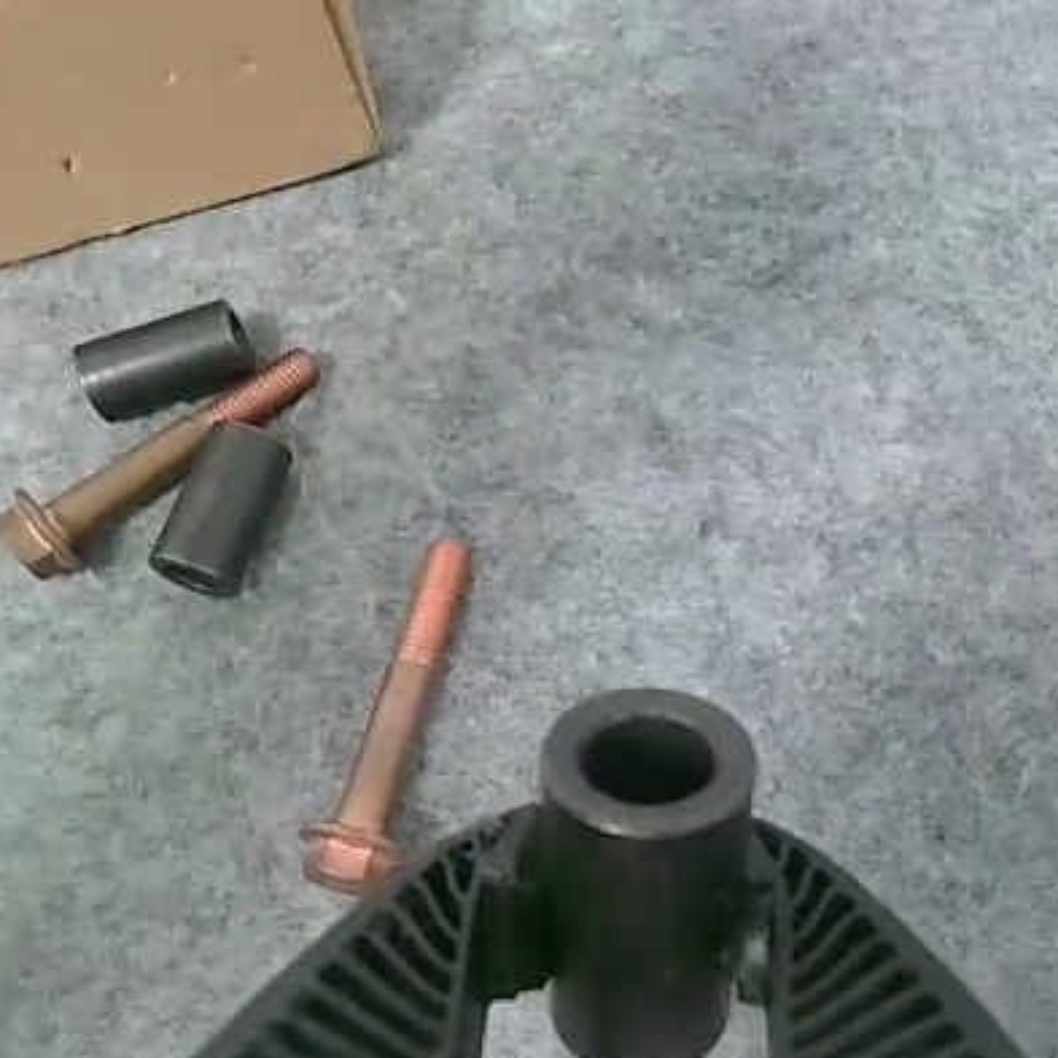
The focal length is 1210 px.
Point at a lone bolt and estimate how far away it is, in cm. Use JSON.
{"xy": [386, 714], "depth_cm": 24.2}
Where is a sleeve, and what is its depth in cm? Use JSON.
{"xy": [642, 983], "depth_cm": 11.7}
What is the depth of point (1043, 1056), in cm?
22.7
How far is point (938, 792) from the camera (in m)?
0.245
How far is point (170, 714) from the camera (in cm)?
25.3
